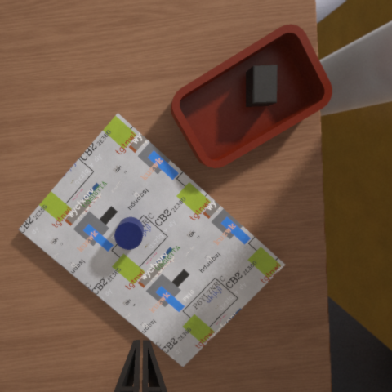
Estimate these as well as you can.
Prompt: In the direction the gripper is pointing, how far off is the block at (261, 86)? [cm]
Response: About 21.4 centimeters.

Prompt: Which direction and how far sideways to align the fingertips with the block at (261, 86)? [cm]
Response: Maybe 11.4 centimeters to the right.

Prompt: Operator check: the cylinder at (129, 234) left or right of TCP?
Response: Left, I think.

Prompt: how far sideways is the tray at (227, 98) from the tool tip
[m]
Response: Something like 0.088 meters to the right.

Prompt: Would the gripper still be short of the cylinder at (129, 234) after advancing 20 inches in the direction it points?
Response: no

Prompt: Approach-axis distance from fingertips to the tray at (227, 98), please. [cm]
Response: Estimated 24.2 centimeters.

